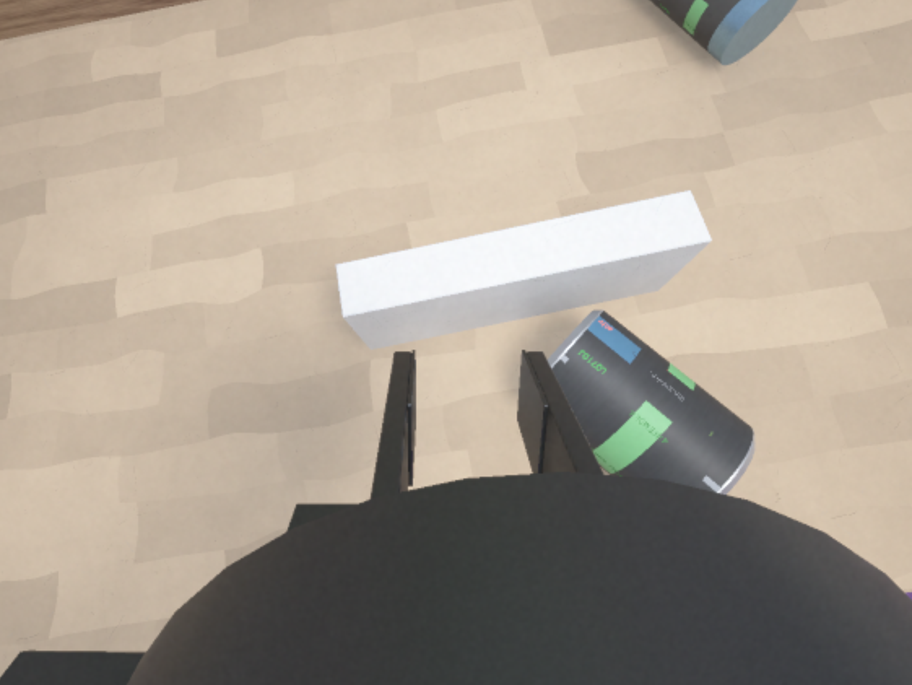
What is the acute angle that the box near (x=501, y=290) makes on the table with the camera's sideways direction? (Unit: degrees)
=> 12°
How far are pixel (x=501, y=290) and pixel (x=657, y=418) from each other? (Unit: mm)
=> 108 millimetres
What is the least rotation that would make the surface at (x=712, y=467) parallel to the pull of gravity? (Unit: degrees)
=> 82°
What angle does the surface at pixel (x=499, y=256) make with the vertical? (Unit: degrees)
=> 90°
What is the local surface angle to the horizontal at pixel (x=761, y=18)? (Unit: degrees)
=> 89°
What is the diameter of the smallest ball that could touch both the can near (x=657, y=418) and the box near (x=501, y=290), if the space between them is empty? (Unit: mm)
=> 15 millimetres
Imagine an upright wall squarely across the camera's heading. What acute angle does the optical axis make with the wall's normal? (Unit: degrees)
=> 76°
